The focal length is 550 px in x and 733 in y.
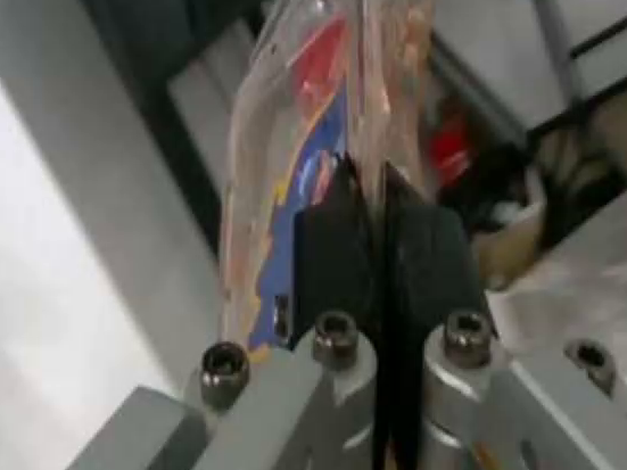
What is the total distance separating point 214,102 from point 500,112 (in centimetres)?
222.3

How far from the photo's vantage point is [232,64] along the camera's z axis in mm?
1194

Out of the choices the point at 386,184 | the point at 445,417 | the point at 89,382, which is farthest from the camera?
the point at 89,382

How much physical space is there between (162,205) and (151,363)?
7.81 inches

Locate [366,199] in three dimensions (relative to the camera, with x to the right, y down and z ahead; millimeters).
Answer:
(12, -6, 127)

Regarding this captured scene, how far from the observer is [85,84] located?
2.678 feet

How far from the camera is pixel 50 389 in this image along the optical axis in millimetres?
866

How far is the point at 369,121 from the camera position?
133 millimetres

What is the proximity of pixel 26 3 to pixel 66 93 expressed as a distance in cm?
10.3

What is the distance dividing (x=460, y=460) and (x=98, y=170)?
79.3 centimetres

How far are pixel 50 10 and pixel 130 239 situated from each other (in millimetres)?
271

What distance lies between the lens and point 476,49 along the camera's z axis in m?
2.864

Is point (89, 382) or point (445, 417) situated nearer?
point (445, 417)

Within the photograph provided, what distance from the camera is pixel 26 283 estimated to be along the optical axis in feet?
2.616

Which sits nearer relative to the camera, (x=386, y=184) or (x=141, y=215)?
(x=386, y=184)

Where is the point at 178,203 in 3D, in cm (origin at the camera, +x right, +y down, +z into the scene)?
(-22.8, -4.0, 93.7)

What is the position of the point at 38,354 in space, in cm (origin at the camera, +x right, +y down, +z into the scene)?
(-41.4, 13.5, 84.5)

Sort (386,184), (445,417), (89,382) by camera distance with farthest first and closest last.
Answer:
(89,382)
(386,184)
(445,417)

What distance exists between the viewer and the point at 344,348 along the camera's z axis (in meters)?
0.092

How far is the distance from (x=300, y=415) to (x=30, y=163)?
74.5 cm

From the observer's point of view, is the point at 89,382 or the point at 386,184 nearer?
the point at 386,184

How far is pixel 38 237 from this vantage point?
0.762m

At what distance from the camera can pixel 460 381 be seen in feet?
0.291
